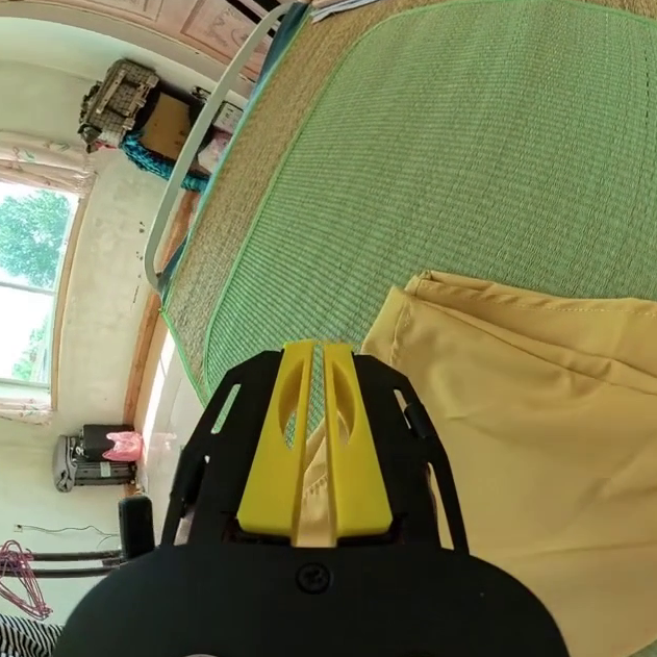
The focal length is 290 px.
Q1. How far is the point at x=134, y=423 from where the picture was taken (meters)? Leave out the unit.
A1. 2.965

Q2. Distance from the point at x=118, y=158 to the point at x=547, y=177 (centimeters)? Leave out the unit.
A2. 295.2

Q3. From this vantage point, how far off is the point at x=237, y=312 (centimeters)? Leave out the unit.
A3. 42.2

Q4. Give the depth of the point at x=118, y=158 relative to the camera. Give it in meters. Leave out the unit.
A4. 1.895

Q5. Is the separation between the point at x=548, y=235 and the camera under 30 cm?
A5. Yep.

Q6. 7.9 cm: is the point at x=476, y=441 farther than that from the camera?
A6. Yep.

